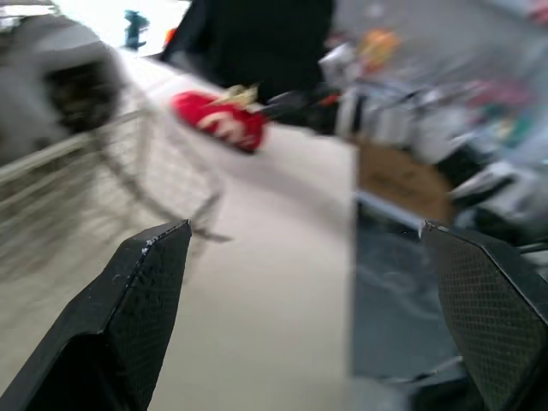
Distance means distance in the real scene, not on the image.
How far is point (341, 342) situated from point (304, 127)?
28.8 centimetres

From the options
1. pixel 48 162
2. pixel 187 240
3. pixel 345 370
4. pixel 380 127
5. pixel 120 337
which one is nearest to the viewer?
pixel 120 337

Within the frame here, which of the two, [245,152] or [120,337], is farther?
[245,152]

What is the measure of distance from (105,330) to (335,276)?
1.119 feet

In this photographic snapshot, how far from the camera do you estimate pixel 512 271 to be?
6.6cm

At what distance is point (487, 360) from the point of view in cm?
6.9

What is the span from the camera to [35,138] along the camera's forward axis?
0.164 m

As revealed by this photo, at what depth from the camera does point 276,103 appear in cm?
48.1

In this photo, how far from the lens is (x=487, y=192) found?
362mm

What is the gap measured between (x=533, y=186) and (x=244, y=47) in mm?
722

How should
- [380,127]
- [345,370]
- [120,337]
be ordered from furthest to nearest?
[380,127] → [345,370] → [120,337]

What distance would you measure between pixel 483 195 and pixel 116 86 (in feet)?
1.197

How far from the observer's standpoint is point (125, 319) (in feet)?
0.198

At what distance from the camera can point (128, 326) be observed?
6.1 centimetres

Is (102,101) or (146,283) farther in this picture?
(102,101)

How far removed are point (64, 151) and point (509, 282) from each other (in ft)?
0.620

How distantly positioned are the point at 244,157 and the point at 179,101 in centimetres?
14.6

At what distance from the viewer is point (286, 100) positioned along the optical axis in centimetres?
47.3

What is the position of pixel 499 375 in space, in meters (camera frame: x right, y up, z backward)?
(0.044, -0.034, -0.066)

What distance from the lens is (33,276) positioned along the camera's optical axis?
0.253m

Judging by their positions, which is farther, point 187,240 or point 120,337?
point 187,240

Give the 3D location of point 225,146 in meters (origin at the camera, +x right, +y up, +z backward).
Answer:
(-0.077, 0.086, -0.510)

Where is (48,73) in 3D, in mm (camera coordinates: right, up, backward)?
(-111, 63, -162)
